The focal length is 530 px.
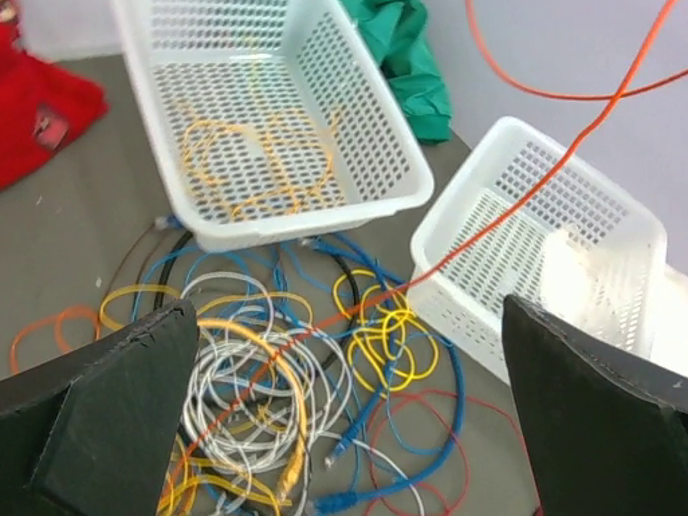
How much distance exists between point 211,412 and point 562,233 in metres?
0.543

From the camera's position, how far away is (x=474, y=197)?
2.380 feet

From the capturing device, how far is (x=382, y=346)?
0.545 metres

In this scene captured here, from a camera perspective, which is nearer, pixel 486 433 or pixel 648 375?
pixel 648 375

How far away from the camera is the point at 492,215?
73.4cm

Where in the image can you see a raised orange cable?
(574,146)

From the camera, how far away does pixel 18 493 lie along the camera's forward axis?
0.233 ft

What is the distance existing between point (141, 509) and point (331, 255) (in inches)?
18.98

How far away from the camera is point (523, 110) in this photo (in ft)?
2.612

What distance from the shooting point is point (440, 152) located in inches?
31.11

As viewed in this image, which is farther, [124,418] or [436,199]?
[436,199]

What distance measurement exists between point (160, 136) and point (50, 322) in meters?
0.184

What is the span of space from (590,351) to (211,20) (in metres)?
0.640

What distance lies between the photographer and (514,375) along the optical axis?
0.457 feet

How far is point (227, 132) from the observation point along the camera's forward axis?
609 mm

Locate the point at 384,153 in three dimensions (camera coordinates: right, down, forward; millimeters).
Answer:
(45, -118, 586)

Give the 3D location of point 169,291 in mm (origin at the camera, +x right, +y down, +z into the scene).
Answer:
(-164, 31, 494)
